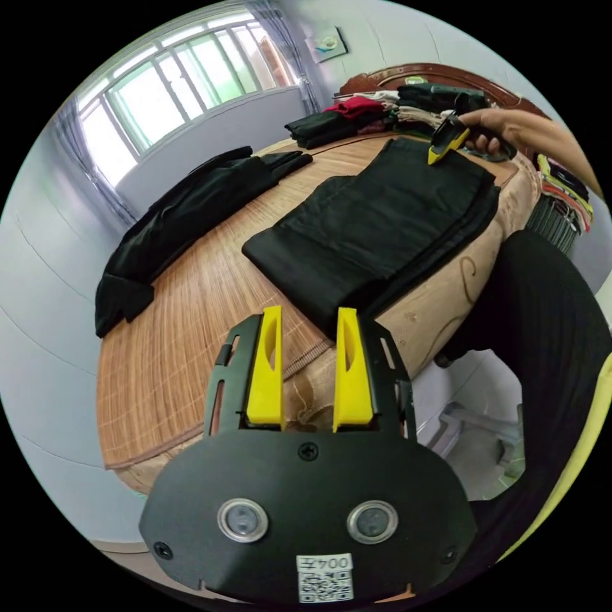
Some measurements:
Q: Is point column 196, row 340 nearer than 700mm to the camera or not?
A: Yes.
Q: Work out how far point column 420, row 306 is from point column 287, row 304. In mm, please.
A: Roughly 219mm.
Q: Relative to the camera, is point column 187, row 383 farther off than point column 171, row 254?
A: No.
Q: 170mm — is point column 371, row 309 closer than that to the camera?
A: No.
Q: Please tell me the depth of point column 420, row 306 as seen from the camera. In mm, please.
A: Roughly 249mm.
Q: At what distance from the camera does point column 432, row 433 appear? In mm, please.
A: Roughly 606mm.
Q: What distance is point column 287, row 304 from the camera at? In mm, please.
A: Roughly 310mm.
